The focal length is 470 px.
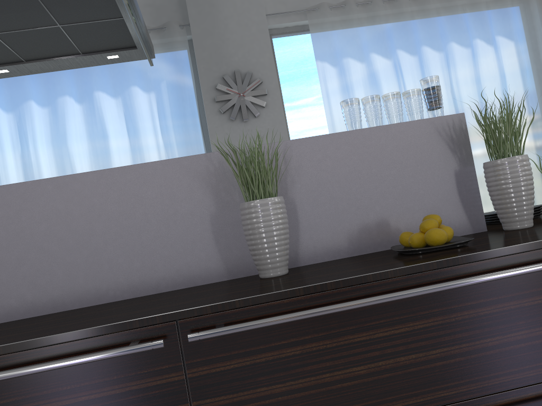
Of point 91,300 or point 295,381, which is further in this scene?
point 91,300

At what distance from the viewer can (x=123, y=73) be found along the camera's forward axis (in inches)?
179

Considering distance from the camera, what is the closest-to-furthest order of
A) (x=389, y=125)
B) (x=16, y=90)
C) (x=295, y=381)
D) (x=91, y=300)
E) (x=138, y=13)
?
(x=295, y=381), (x=91, y=300), (x=389, y=125), (x=138, y=13), (x=16, y=90)

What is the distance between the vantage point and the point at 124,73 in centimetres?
455

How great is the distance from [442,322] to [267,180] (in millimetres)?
648

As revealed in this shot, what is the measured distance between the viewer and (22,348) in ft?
3.57

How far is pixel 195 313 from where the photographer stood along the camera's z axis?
1.13 meters

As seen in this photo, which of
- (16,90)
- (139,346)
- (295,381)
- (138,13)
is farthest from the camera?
(16,90)

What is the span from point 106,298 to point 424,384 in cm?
102

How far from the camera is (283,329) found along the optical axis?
3.79 feet

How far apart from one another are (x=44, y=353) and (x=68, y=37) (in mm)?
1636

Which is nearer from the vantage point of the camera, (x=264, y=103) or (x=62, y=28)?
(x=62, y=28)

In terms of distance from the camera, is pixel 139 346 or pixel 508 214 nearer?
pixel 139 346

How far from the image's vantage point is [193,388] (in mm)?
1125

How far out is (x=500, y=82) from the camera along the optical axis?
4901 mm

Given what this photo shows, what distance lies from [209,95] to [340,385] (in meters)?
3.76

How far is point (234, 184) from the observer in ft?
5.37

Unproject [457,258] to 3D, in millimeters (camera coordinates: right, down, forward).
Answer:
(481, 144, 1212)

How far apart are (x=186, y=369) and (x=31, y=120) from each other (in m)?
4.08

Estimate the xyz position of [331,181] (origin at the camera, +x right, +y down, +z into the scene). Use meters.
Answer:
(0.21, -0.08, 1.67)

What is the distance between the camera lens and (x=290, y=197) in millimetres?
1653

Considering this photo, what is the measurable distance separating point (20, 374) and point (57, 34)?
1656 millimetres

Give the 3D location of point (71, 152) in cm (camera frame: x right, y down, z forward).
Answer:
(-190, -48, 447)
